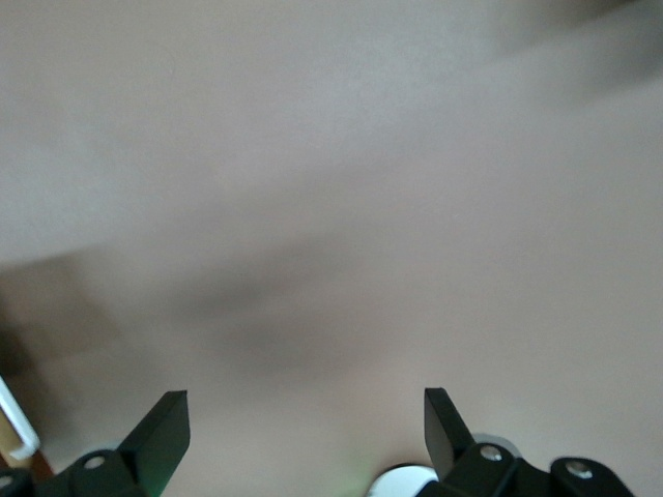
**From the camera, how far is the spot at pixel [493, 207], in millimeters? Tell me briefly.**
Estimated at 603 millimeters.

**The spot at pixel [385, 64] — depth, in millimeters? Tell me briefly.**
Estimated at 546 millimeters.

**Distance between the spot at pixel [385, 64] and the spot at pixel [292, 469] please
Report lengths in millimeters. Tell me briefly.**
Around 720 millimeters, point to point.

